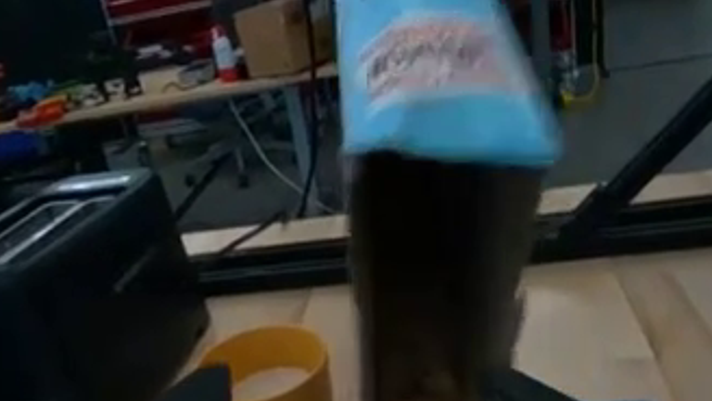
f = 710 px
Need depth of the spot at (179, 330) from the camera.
Roughly 61.9 centimetres from the viewpoint.

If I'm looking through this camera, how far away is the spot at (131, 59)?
The camera is 315.0 centimetres from the spot at (131, 59).

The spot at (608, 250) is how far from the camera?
Somewhere near 68.7 centimetres.

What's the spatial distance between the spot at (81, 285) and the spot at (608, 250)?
Roughly 47.9 centimetres in a straight line.

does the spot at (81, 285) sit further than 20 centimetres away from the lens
yes

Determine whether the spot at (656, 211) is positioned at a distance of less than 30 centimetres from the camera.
no

